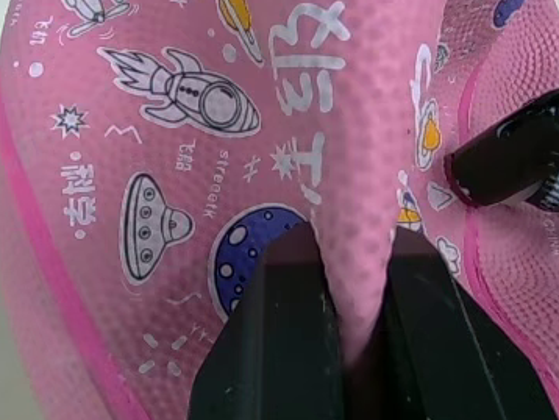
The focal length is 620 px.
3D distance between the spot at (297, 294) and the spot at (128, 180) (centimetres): 6.5
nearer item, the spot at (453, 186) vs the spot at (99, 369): spot at (99, 369)
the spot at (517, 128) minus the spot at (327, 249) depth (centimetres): 6.6
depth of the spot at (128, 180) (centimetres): 12.2
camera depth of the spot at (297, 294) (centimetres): 6.8
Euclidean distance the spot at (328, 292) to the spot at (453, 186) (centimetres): 8.8
